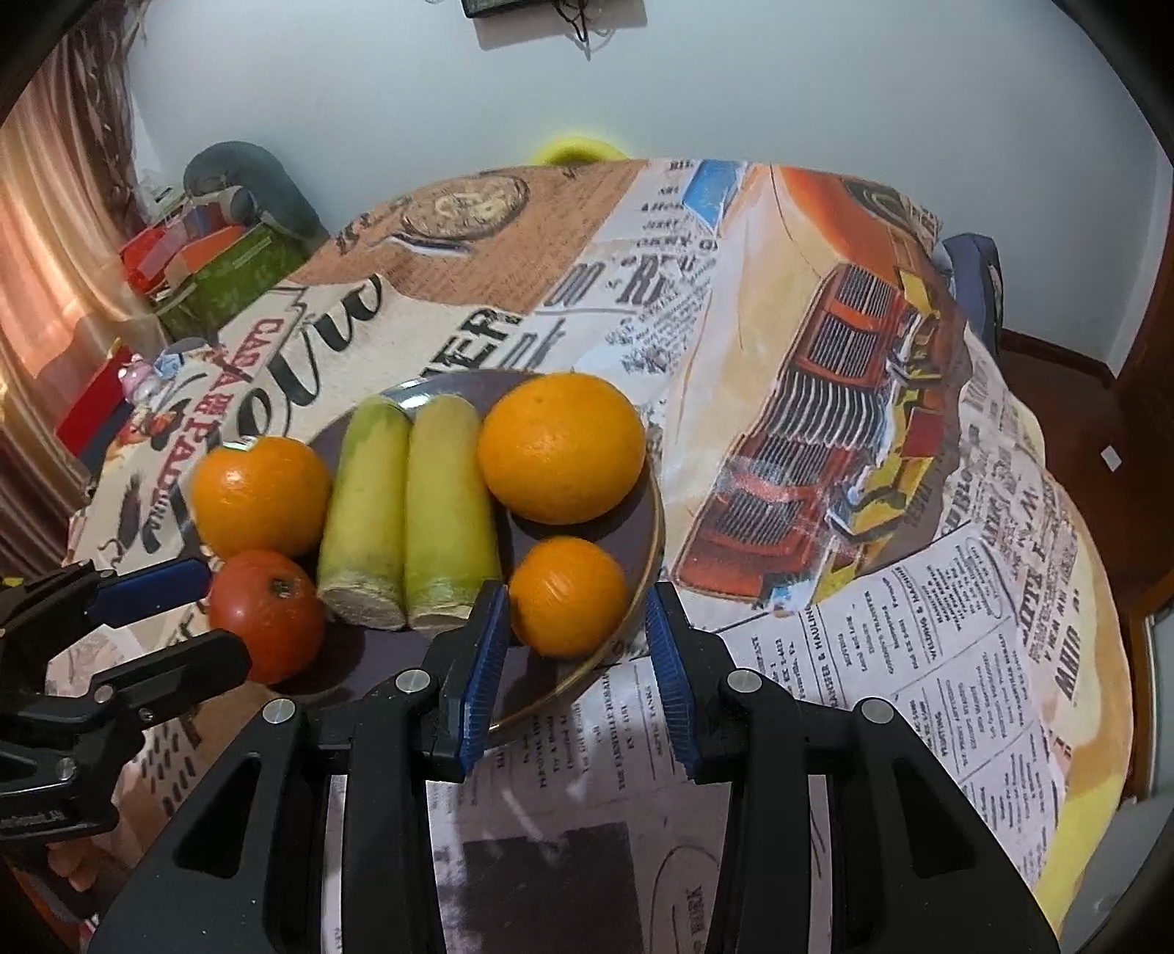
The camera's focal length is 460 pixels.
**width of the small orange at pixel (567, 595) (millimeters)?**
36 mm

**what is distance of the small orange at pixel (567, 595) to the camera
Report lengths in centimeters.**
12.7 cm

